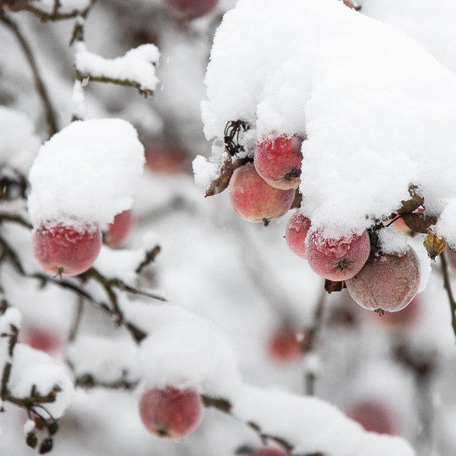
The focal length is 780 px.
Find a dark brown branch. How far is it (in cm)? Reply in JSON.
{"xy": [35, 74], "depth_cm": 58.7}
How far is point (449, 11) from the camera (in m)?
0.451
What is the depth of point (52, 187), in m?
0.425
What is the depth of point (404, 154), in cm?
35.5
